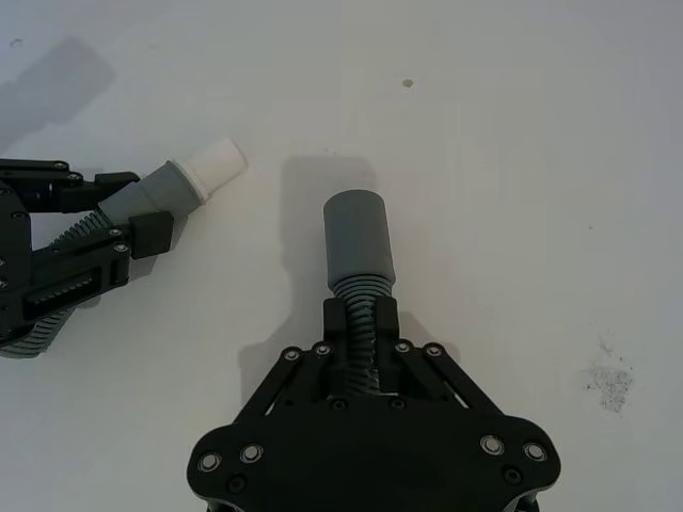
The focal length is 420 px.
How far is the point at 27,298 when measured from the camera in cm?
13.0

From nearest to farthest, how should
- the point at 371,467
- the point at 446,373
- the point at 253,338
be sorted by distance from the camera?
the point at 371,467
the point at 446,373
the point at 253,338

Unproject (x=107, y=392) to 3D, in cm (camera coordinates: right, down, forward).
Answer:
(-10.1, 5.8, 17.8)

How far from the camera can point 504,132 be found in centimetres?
20.6

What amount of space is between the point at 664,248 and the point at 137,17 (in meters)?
0.304

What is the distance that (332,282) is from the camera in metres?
0.172

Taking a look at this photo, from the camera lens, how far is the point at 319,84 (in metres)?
0.224

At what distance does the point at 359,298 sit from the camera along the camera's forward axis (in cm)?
16.5

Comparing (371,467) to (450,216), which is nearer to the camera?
(371,467)

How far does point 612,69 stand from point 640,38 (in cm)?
2.6

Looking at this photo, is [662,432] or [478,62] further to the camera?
[478,62]

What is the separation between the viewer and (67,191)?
0.168 meters

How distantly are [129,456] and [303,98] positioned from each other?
18.5cm

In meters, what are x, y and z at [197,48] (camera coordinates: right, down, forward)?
(-0.083, -0.118, 0.237)

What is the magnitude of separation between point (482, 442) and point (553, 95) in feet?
0.595

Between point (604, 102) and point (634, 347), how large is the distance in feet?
0.395

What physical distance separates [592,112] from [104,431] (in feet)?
0.881

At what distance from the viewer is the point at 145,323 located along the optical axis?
186 millimetres

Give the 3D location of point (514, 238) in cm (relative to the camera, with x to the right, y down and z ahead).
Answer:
(7.7, -0.8, 18.8)

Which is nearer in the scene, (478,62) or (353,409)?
(353,409)

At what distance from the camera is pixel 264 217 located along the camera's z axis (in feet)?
0.656

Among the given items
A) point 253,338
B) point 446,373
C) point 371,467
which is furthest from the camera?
point 253,338

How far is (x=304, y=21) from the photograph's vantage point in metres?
0.238
